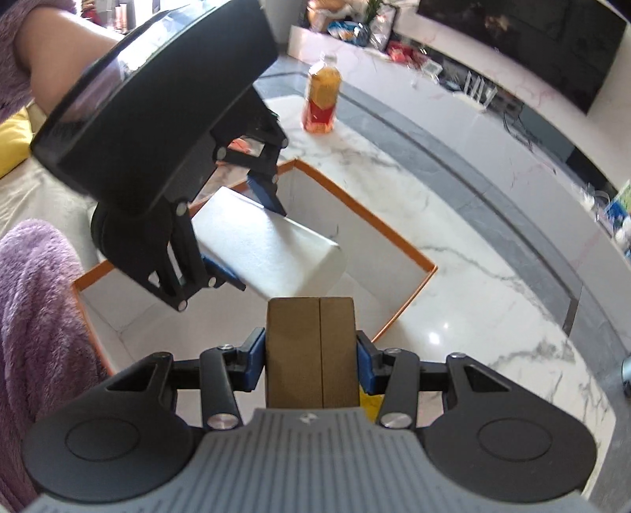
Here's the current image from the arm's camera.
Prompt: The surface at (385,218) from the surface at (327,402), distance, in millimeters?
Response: 408 mm

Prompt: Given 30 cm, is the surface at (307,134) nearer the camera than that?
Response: Nope

